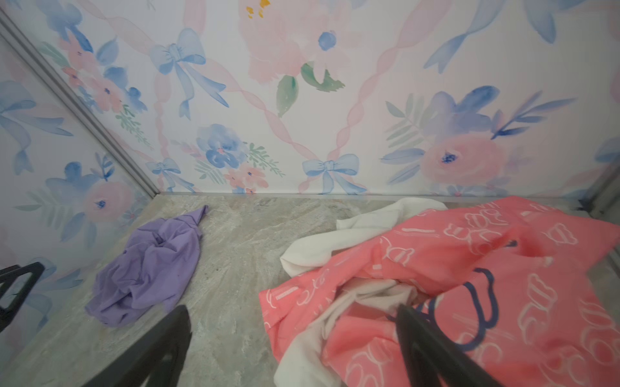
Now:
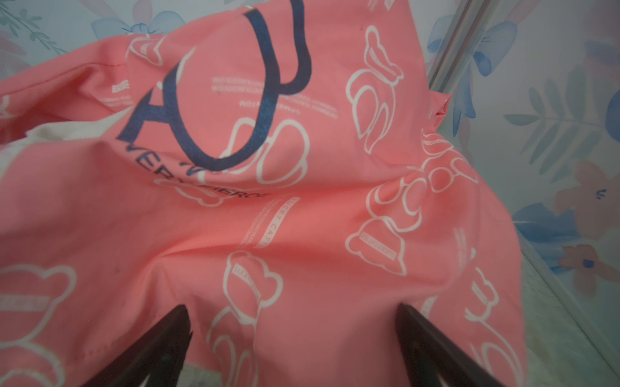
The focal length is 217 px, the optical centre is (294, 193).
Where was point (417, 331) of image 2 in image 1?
on the gripper
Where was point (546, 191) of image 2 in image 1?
out of view
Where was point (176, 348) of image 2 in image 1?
on the gripper
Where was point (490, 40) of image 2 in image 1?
out of view
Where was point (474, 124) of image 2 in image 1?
out of view
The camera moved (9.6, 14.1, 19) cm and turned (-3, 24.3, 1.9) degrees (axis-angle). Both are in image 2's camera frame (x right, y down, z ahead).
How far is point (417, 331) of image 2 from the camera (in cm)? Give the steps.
In image 1: it moves with the camera, so can't triangulate
Depth ~ 7.7 cm
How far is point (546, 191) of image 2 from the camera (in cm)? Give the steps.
In image 1: out of view, so can't triangulate
Depth ~ 25.5 cm
